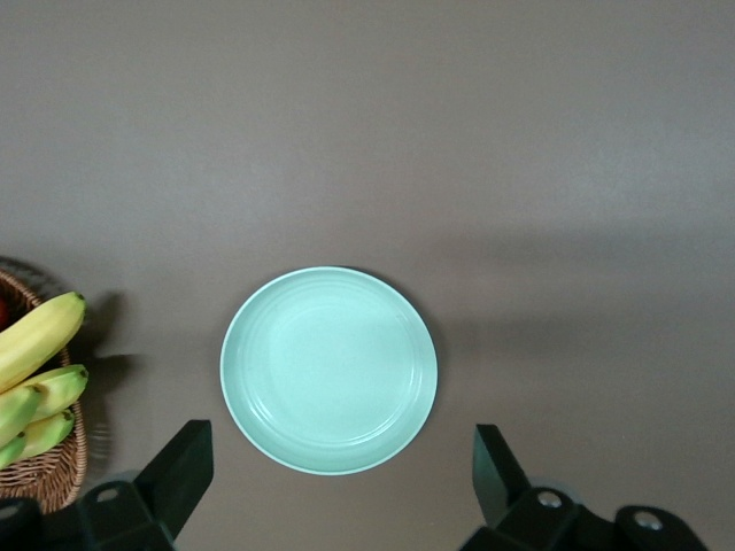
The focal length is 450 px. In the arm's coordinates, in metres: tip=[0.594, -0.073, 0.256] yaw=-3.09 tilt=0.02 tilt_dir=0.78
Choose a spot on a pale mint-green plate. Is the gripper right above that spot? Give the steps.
Pale mint-green plate: at (327, 367)
Where the gripper would land: (364, 319)
Gap right in the image ~ -0.036 m
Gap up in the image ~ -0.047 m
Image right, in the arm's axes = (cos(yaw), sin(yaw)) = (cos(-3.09), sin(-3.09)) = (-0.999, -0.052)
Image up, in the arm's axes = (-sin(yaw), cos(yaw)) = (0.052, -0.999)
Move = gap right * image right + gap up * image up = -0.036 * (-0.999, -0.052) + (-0.047) * (0.052, -0.999) = (0.034, 0.049) m
Goal = tip + move = (0.594, -0.073) + (0.034, 0.049) = (0.628, -0.024) m
Distance to move = sqrt(0.034**2 + 0.049**2) = 0.060 m
Lined up (within 0.02 m)? 0.060 >= 0.02, so no
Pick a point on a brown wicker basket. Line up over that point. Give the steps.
Brown wicker basket: at (47, 478)
Where the gripper would land: (364, 319)
Gap right in the image ~ -0.322 m
Gap up in the image ~ -0.157 m
Image right, in the arm's axes = (cos(yaw), sin(yaw)) = (cos(-3.09), sin(-3.09)) = (-0.999, -0.052)
Image up, in the arm's axes = (-sin(yaw), cos(yaw)) = (0.052, -0.999)
Move = gap right * image right + gap up * image up = -0.322 * (-0.999, -0.052) + (-0.157) * (0.052, -0.999) = (0.314, 0.174) m
Goal = tip + move = (0.594, -0.073) + (0.314, 0.174) = (0.908, 0.101) m
Distance to move = sqrt(0.314**2 + 0.174**2) = 0.359 m
Already lined up (within 0.02 m)? 0.359 >= 0.02, so no
